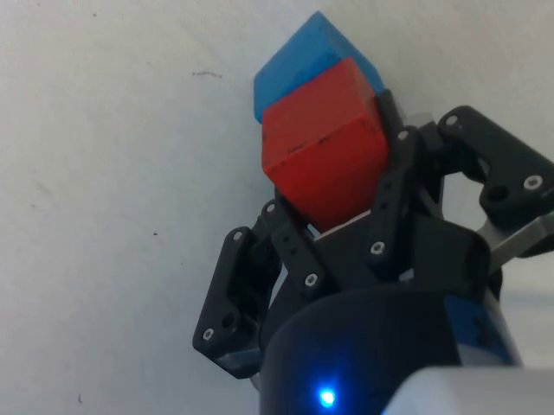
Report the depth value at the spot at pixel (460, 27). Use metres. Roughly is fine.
0.29

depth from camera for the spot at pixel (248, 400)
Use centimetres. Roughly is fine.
50

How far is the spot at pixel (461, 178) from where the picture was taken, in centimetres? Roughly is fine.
35

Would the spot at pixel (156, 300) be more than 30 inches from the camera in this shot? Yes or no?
no

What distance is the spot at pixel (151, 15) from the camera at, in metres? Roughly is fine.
0.27

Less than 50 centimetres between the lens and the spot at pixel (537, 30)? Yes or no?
yes

